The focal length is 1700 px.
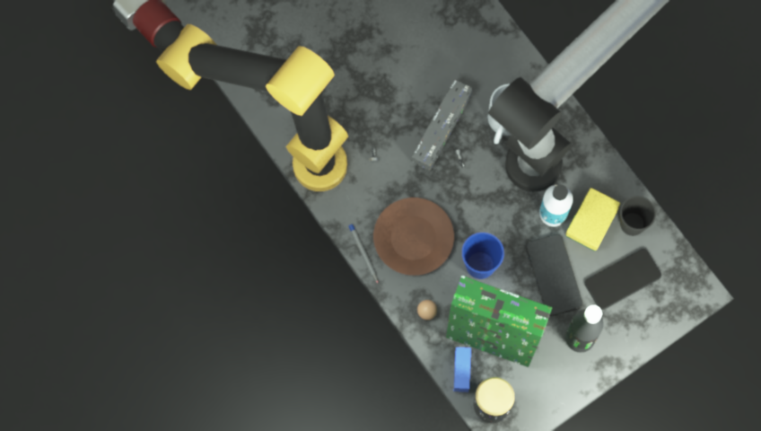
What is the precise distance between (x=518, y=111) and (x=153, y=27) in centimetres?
74.2

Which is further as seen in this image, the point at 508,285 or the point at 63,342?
the point at 63,342

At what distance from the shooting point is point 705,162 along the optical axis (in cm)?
444.5

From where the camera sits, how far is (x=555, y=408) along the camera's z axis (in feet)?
11.092

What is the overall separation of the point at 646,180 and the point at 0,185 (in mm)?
1684

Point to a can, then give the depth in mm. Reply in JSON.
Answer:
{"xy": [494, 400], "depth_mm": 3275}

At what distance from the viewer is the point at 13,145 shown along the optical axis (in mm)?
4467

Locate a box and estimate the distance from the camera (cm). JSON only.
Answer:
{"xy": [496, 321], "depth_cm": 312.4}

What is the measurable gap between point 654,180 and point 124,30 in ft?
4.795

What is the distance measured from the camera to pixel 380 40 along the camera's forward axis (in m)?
3.592

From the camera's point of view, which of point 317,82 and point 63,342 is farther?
point 63,342

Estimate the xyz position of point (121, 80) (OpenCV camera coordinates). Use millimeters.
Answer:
(-687, -358, 4515)

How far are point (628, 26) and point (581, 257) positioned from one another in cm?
58.6

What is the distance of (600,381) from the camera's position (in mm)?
3395

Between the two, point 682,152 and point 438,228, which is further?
point 682,152

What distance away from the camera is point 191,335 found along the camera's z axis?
432.8 cm

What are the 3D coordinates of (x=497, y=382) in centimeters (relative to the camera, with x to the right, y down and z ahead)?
(22.6, 32.1, 328.4)

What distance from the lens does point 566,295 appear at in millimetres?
3434

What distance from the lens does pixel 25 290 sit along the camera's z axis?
4.362m
